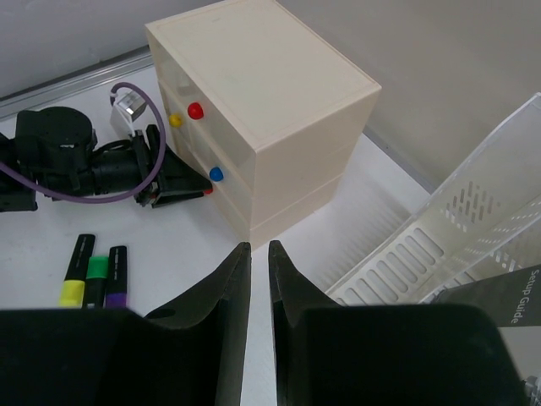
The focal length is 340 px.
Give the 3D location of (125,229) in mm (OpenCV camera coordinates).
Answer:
(-225, 37, 509)

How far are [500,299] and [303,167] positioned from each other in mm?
259

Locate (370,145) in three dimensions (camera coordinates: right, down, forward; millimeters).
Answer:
(189, -116, 641)

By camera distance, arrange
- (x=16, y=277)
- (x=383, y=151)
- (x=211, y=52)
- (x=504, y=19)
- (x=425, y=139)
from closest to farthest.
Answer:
(x=211, y=52) → (x=504, y=19) → (x=16, y=277) → (x=425, y=139) → (x=383, y=151)

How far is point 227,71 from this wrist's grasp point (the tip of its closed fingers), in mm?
266

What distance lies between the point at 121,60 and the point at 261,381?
692 mm

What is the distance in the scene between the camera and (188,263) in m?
0.49

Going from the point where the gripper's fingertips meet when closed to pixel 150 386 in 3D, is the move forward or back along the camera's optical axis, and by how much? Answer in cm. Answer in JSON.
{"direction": "back", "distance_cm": 10.8}

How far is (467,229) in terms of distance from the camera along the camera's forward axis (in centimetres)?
48.5

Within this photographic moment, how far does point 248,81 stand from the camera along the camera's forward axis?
0.35 meters

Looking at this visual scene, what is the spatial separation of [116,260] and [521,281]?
501mm

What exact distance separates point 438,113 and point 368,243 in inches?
9.36

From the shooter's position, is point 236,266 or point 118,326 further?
point 236,266

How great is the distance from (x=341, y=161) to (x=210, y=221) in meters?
0.22

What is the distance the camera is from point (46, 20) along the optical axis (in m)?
0.64

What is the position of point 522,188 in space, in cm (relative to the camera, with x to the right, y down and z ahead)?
(29.0, -2.0, 38.2)

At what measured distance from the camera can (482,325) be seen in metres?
0.03

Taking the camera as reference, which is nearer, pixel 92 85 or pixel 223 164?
pixel 223 164

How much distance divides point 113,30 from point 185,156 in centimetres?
42.0

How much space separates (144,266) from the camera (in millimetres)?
483

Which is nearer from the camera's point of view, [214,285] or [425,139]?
[214,285]

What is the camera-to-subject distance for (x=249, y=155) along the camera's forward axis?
0.32 metres

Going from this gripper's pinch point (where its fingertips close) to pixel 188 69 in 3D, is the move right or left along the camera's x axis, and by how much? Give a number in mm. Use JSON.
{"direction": "left", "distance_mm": 84}

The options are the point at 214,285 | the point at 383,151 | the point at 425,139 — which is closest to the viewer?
the point at 214,285

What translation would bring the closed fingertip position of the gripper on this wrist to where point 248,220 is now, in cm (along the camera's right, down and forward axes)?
(-2.4, 0.0, 27.6)

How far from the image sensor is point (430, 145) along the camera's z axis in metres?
0.58

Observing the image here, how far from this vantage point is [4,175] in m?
0.36
